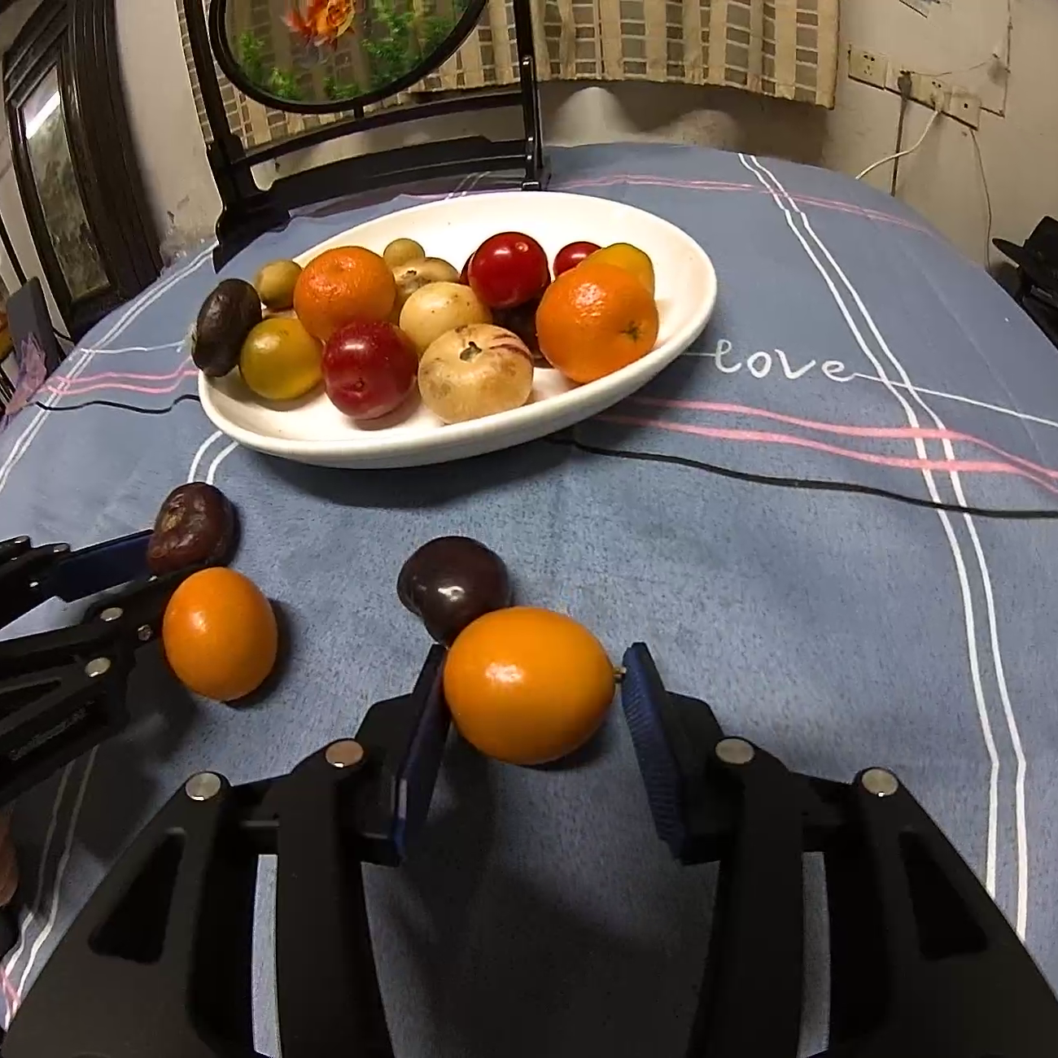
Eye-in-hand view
<question>The smooth orange citrus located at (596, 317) is the goal; which way does the white oval plate located at (465, 218) move relative to the camera: farther or closer?
[A] farther
[B] closer</question>
<answer>B</answer>
<question>In the image, is the glossy red tomato located at (509, 266) up or down from the smooth round orange located at (528, 677)?
[A] down
[B] up</question>
<answer>B</answer>
<question>If someone slid the white oval plate located at (465, 218) over to the smooth round orange located at (528, 677), would it travel up or down in the frame?
[A] down
[B] up</question>
<answer>A</answer>
<question>If someone slid the smooth round orange located at (528, 677) over to the smooth orange citrus, would it travel up or down in the frame?
[A] down
[B] up</question>
<answer>B</answer>
<question>Is the smooth round orange located at (528, 677) over 2cm wide?
[A] Yes
[B] No</question>
<answer>A</answer>
<question>Suppose the smooth orange citrus doesn't move. Would the smooth round orange located at (528, 677) have to travel farther from the camera or closer to the camera to reach it?
[A] farther
[B] closer</question>
<answer>A</answer>
<question>The glossy red tomato located at (509, 266) is the goal; which way does the smooth round orange located at (528, 677) move relative to the camera: farther or closer?
[A] closer
[B] farther</question>
<answer>B</answer>
